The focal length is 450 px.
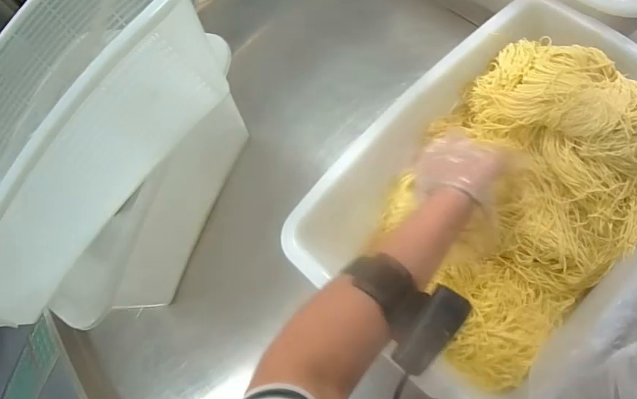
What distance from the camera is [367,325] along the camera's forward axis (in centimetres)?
31.6

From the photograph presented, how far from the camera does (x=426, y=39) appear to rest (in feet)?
2.68

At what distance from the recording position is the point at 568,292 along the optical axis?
44.8cm

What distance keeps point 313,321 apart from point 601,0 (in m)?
0.47

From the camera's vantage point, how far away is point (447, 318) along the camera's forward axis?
0.32 meters

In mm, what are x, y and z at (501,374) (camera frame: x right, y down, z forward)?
(186, 181, 416)

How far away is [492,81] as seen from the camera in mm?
490

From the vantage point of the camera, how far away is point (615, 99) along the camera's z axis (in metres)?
0.38

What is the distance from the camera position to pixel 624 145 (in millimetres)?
384

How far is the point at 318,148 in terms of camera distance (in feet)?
2.27

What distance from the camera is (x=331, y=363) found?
11.71 inches

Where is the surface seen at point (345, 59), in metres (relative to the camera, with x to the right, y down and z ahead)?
(0.036, -0.259, 0.816)

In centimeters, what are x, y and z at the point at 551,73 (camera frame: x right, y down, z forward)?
(23.3, -14.4, 42.2)
